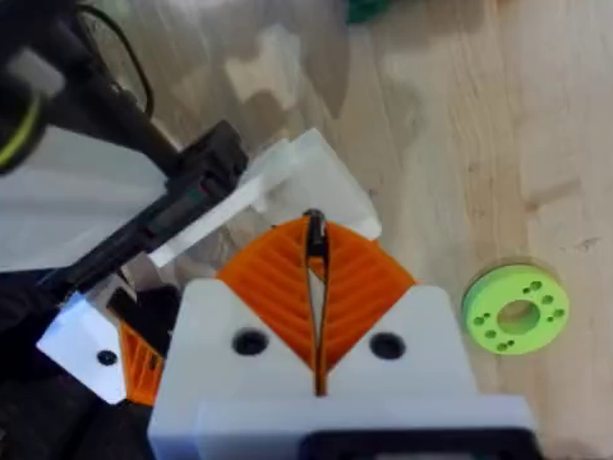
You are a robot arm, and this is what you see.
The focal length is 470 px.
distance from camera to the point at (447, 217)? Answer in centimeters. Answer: 40.5 centimeters, roughly.
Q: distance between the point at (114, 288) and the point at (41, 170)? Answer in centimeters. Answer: About 12.8 centimeters.
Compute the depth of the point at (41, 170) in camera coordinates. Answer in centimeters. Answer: The depth is 13.2 centimeters.
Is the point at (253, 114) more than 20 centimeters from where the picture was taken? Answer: Yes
